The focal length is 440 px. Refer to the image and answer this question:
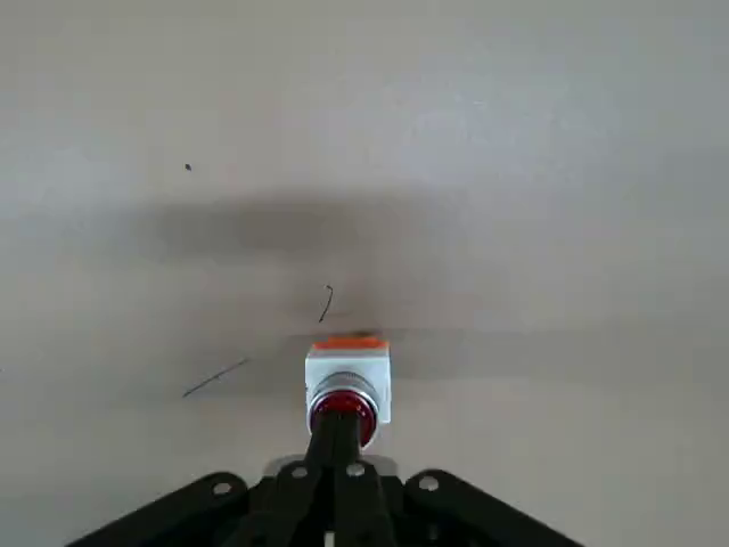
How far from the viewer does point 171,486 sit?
258mm

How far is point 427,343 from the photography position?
23.8cm

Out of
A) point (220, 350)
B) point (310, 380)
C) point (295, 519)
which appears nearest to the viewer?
point (295, 519)

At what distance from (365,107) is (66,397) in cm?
23.0

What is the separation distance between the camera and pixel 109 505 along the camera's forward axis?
26.2 centimetres

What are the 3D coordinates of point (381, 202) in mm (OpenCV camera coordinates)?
(8, -37, 224)

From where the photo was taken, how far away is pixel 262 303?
0.236m

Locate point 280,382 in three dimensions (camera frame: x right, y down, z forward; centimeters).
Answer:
(-4.7, 5.9, 24.4)

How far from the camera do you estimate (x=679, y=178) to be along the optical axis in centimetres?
21.8

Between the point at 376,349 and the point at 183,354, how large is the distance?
0.113 metres

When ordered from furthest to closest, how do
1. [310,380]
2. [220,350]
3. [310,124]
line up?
1. [220,350]
2. [310,124]
3. [310,380]

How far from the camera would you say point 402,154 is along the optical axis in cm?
21.9

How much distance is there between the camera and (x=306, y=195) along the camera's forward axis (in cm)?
22.4

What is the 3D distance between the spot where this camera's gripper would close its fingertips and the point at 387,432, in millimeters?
101

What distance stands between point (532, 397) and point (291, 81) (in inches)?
8.19

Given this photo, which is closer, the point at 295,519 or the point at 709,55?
the point at 295,519

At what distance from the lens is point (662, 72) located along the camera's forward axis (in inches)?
8.21

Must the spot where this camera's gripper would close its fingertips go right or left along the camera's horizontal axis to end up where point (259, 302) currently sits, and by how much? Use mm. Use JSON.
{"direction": "left", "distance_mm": 48}

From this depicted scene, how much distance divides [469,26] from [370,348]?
15.8 cm

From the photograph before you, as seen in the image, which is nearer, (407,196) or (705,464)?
(407,196)

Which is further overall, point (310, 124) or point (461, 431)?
point (461, 431)

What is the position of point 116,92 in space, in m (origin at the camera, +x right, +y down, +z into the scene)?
(-0.124, -0.091, 0.217)

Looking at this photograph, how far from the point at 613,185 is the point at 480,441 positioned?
15.4cm

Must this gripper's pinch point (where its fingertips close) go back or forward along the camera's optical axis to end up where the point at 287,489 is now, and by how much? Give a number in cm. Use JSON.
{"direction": "back", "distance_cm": 5.5}

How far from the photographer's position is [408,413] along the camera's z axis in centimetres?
24.6

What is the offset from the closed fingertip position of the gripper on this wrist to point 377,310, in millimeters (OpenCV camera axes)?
(15, -36, 79)

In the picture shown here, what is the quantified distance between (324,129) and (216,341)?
0.414 feet
